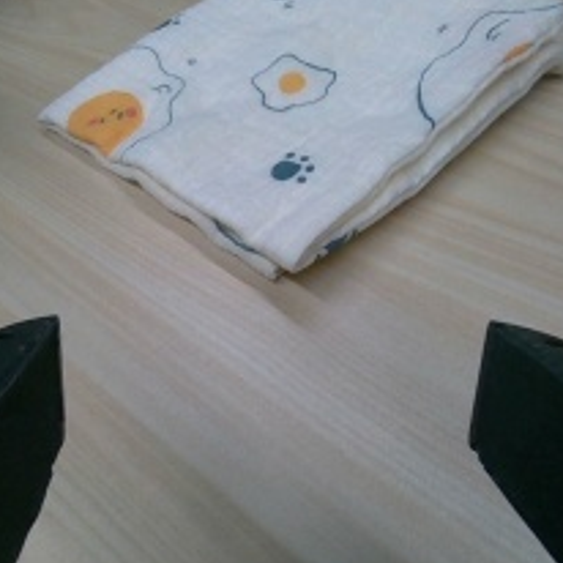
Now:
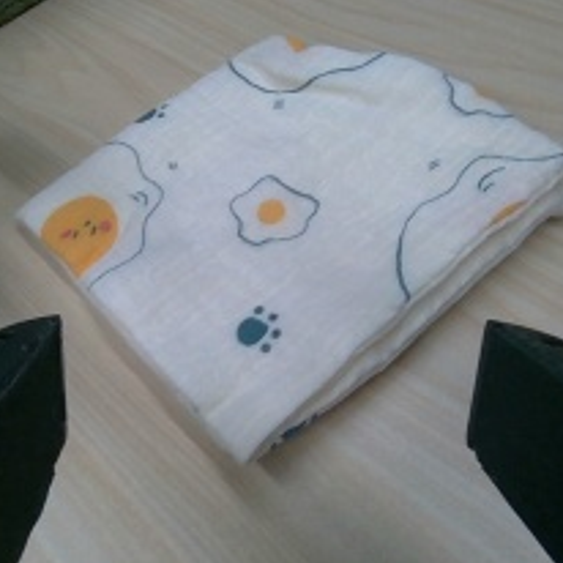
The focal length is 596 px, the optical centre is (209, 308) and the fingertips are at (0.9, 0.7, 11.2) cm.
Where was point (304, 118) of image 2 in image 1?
[315, 10]
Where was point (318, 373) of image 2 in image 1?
[355, 187]
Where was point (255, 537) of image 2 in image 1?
[305, 343]
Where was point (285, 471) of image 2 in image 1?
[328, 289]
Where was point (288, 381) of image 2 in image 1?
[327, 198]
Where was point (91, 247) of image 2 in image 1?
[119, 128]
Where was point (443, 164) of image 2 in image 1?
[451, 26]
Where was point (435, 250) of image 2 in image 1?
[454, 86]
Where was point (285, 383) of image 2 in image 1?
[325, 200]
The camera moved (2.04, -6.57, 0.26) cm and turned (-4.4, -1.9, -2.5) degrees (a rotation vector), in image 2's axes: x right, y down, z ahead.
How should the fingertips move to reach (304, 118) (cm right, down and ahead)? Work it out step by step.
In image 1: (315, 10)
Lens distortion: small
Corrected for the turn = (315, 10) rotated by (4.4, 1.9, 2.5) degrees = (355, -46)
Disparity in y = -46 − 118 = -164 px
Pixels from centre = -46 − 308 = -354 px
Depth = (focal length × move down − pixels from centre × move ahead) / disparity = (596 × (-6.57) − (-354) × 0.26) / (-164) = (-3915.72 − (-92.04)) / (-164) = -3823.68 / (-164) = 23.3 cm
Right of the camera = (x − centre x) × depth / focal length = (304 − 209) × 23.3 / 596 = 3.7 cm
Down from the camera = (y − centre y) × depth / focal length = (118 − 308) × 23.3 / 596 = -7.4 cm
From the fingertips = (right, down, depth) − fingertips = (3.7, -7.4, 23.3) − (0.9, 0.7, 11.2) = (2.8, -8.1, 12.1) cm
Is that point where the fingertips would close? no
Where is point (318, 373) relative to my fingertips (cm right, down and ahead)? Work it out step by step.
In image 1: (355, 187)
Lens distortion: small
Corrected for the turn = (355, 187) rotated by (4.4, 1.9, 2.5) degrees = (385, 144)
Disparity in y = 144 − 373 = -229 px
Pixels from centre = 144 − 308 = -164 px
Depth = (focal length × move down − pixels from centre × move ahead) / disparity = (596 × (-6.57) − (-164) × 0.26) / (-229) = (-3915.72 − (-42.64)) / (-229) = -3873.08 / (-229) = 16.9 cm
Right of the camera = (x − centre x) × depth / focal length = (318 − 209) × 16.9 / 596 = 3.1 cm
Down from the camera = (y − centre y) × depth / focal length = (373 − 308) × 16.9 / 596 = 1.8 cm
From the fingertips = (right, down, depth) − fingertips = (3.1, 1.8, 16.9) − (0.9, 0.7, 11.2) = (2.2, 1.1, 5.7) cm
Is that point where the fingertips would close? no
